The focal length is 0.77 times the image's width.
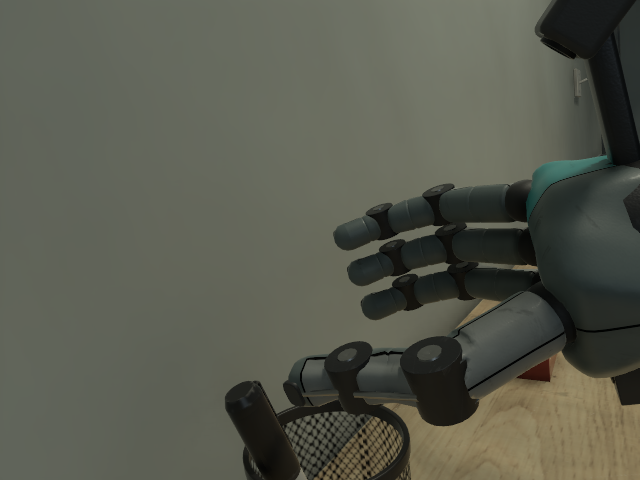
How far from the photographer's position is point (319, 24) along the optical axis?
0.390 metres

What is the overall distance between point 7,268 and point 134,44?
12.6cm

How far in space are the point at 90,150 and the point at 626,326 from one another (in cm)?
22.3

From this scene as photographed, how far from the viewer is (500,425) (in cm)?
40.5

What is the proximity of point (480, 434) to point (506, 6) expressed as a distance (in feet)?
2.539

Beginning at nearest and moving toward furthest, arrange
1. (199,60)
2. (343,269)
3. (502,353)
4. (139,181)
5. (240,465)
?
(502,353)
(139,181)
(199,60)
(240,465)
(343,269)

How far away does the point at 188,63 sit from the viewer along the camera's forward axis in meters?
0.281

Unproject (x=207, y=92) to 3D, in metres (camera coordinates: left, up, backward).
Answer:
(0.066, 0.087, -0.292)

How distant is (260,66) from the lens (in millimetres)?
332

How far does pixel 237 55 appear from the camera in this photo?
0.314m

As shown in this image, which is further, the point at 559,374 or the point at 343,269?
the point at 559,374

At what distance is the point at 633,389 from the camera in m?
0.171

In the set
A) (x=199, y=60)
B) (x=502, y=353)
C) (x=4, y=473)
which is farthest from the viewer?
(x=199, y=60)

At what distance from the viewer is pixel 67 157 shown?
0.730 ft

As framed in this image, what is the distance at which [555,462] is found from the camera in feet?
1.155

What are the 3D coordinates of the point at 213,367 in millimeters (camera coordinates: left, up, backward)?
(63, -76, -293)

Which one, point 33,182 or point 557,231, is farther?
point 33,182

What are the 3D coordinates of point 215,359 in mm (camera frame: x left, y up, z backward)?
(62, -71, -295)

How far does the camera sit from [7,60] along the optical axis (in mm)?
202

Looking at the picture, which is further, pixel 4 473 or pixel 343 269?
pixel 343 269

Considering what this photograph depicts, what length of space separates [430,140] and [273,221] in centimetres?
30.4

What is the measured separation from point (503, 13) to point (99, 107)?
2.706ft

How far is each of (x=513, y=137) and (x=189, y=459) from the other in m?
0.823
